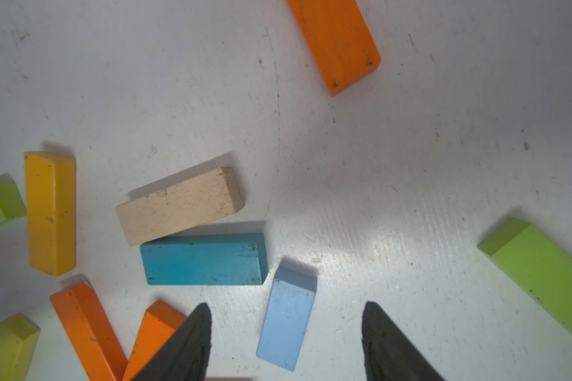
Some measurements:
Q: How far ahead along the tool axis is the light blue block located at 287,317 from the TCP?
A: 3 cm forward.
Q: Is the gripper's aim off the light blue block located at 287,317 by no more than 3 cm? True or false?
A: false
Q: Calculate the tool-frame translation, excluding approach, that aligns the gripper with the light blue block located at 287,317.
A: 1 cm right and 5 cm down.
